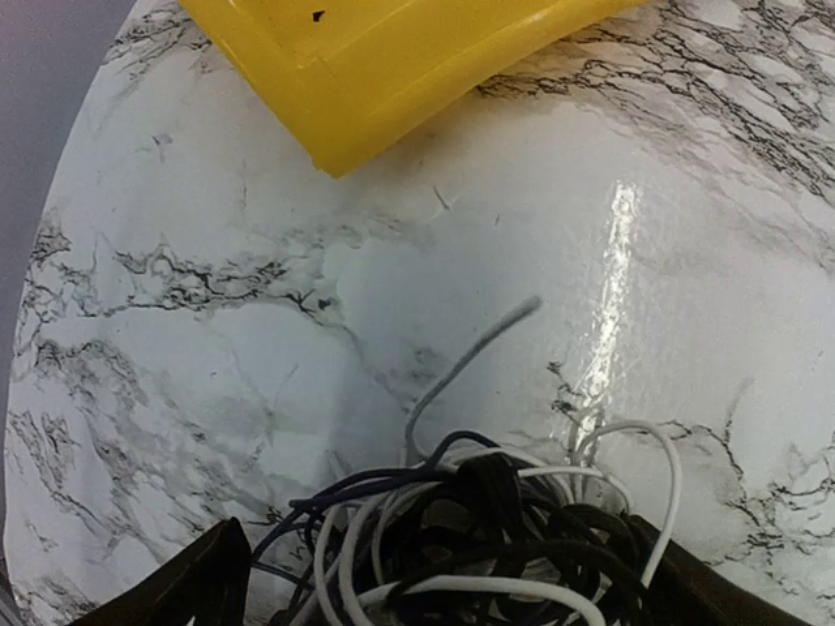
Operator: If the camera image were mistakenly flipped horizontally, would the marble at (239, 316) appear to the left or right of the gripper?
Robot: right
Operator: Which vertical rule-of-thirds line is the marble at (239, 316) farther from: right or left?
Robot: right
